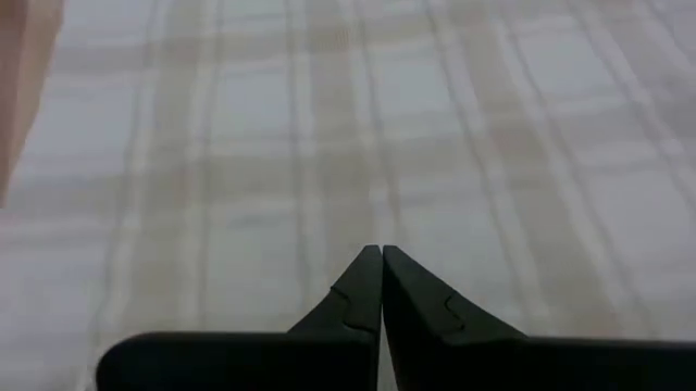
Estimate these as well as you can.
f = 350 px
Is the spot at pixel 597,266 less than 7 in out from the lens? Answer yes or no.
Yes.
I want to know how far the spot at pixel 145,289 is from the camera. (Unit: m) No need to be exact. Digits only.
0.13
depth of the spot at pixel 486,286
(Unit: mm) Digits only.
127
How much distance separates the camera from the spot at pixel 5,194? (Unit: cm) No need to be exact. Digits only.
15
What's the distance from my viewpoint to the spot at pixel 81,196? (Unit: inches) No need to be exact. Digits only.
6
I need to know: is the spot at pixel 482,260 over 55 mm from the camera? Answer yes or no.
Yes.
